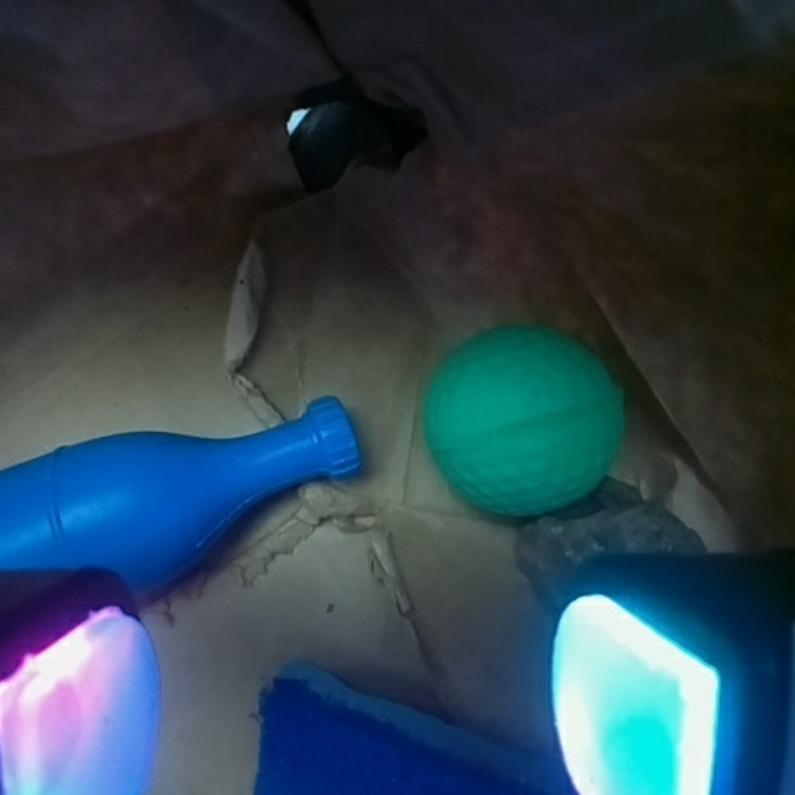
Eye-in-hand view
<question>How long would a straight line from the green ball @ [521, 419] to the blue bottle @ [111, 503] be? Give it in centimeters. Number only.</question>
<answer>8.0</answer>
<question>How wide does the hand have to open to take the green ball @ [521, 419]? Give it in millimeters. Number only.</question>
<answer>40</answer>
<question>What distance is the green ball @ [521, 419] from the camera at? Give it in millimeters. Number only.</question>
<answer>105</answer>
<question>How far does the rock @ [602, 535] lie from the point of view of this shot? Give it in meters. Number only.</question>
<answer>0.104</answer>
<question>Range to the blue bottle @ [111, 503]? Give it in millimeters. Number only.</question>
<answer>105</answer>
